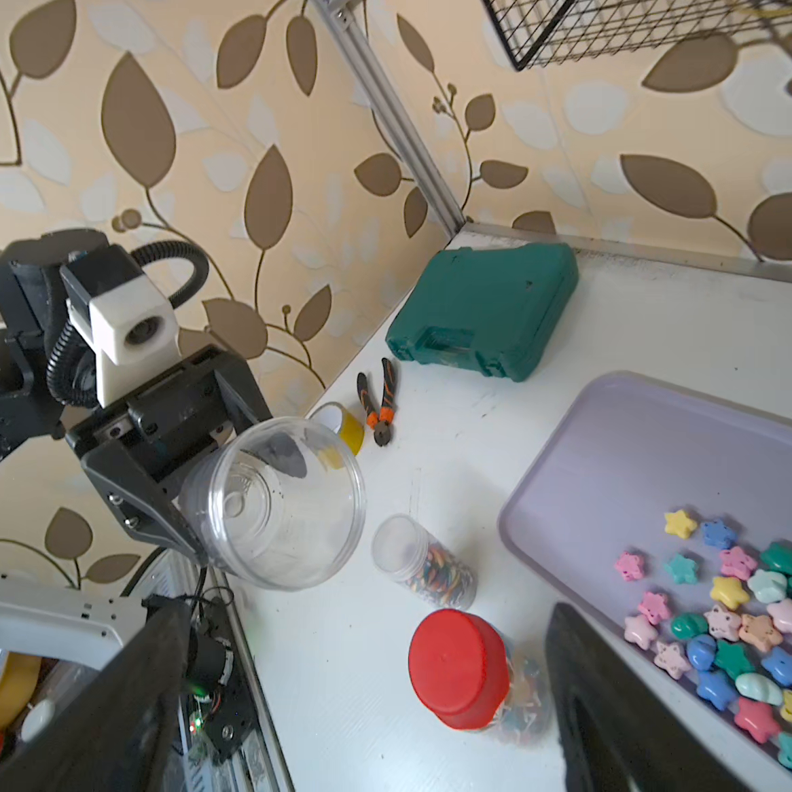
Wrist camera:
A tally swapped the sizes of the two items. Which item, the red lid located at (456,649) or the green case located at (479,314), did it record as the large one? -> the red lid
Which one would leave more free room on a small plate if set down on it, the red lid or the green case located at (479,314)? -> the red lid
